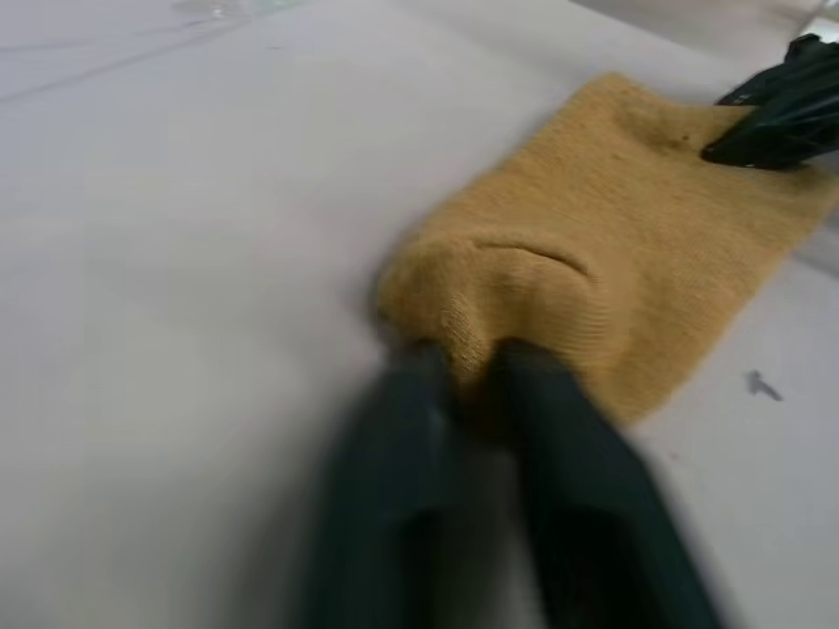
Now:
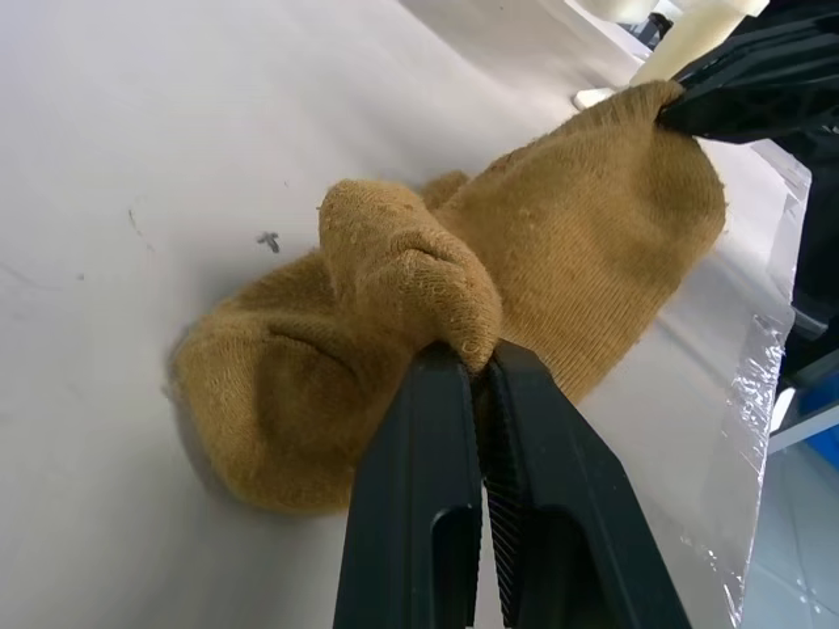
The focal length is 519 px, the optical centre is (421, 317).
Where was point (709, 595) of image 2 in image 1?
out of view
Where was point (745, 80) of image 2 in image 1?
moved
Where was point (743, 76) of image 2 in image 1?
moved
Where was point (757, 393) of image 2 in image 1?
out of view
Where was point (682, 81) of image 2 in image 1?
moved
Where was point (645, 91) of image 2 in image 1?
moved
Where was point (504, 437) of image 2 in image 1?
on the gripper
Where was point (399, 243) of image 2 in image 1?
moved
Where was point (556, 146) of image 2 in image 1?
moved
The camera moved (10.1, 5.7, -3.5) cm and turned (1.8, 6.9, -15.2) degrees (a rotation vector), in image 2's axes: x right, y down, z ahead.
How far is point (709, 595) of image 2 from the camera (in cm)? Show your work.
In image 1: out of view, so can't triangulate
Depth ≈ 14.4 cm
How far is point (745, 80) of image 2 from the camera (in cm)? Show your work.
In image 1: it moved, so can't triangulate
Depth ≈ 15.9 cm
